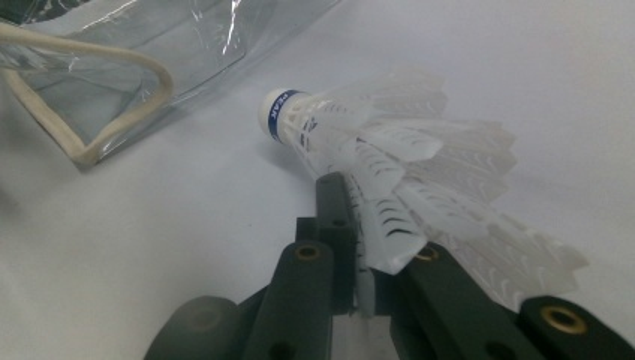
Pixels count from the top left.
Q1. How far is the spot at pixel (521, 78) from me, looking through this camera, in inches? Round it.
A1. Around 7 inches.

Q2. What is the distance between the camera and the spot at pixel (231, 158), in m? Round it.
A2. Roughly 0.17 meters.

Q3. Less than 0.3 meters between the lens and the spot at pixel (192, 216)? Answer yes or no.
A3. Yes

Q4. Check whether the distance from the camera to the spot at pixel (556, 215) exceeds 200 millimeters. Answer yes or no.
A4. No

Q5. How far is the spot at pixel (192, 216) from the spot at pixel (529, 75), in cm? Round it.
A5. The distance is about 18 centimeters.

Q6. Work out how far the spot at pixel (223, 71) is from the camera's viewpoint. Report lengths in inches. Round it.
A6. Its depth is about 9 inches.

